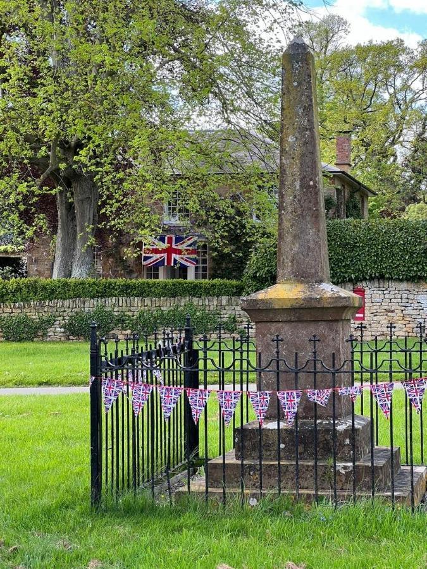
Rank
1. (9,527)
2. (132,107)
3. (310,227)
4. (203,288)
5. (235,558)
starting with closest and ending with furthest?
(235,558) → (9,527) → (310,227) → (132,107) → (203,288)

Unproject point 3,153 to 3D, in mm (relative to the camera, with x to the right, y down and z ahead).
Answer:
(-6539, -4067, 20734)

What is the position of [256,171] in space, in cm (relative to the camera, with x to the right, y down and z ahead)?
(135, -355, 2094)

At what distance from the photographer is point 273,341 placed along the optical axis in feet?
17.9

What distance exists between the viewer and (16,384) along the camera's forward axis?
13.6 metres

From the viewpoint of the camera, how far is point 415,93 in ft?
132

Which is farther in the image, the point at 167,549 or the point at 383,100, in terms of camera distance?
the point at 383,100

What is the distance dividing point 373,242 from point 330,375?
1716 centimetres

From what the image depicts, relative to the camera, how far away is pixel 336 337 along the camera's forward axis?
18.3ft

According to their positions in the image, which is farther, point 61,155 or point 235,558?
point 61,155

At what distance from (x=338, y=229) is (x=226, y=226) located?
26.3 ft

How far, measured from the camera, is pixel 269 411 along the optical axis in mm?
5750

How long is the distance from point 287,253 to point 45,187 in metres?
16.3

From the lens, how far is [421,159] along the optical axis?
1533 inches

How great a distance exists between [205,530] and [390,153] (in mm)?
37799

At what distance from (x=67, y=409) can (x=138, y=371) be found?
175 inches

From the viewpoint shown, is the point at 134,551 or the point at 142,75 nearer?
the point at 134,551

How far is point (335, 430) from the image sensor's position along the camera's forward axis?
512 cm

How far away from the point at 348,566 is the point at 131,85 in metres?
17.5

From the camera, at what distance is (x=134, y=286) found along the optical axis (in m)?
23.0

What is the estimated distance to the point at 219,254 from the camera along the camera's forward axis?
3036 cm

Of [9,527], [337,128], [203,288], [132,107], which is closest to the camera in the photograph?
[9,527]

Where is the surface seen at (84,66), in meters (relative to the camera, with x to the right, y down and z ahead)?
(-3.82, -6.47, 19.70)
